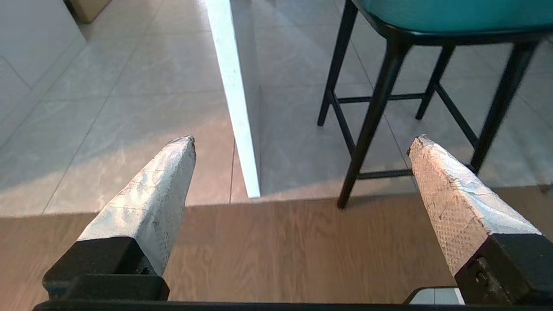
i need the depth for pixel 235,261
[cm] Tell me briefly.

The z-distance from the camera to pixel 235,261 is 78.5 centimeters.

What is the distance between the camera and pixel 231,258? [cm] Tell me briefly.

Relative to the camera, pixel 231,258 sits at a depth of 79.1 centimeters.

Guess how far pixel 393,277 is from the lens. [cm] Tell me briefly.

The range from the camera to pixel 393,277 is 74.3 centimeters.

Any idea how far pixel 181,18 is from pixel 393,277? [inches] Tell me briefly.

distance from pixel 181,18 to pixel 393,277 is roughly 73.5 inches

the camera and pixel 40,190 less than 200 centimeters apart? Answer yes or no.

Yes

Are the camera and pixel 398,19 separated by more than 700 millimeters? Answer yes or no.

No

